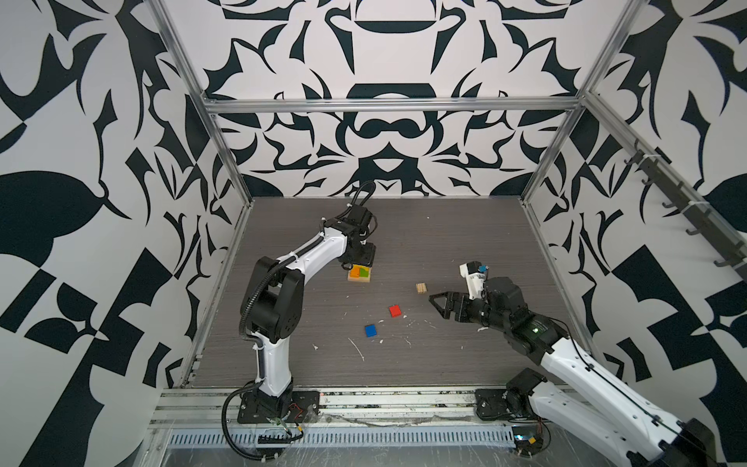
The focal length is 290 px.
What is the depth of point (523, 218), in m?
1.197
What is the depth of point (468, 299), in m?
0.696
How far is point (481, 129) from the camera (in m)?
1.036
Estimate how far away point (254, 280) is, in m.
0.523
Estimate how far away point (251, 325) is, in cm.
53.2
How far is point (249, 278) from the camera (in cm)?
52.6
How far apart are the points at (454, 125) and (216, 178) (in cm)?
87.1
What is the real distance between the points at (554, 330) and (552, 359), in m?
0.058
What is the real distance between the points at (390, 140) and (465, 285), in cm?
61.2
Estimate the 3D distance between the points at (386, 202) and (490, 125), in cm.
48.8
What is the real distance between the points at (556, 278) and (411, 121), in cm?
75.4
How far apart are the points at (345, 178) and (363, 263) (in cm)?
48.0
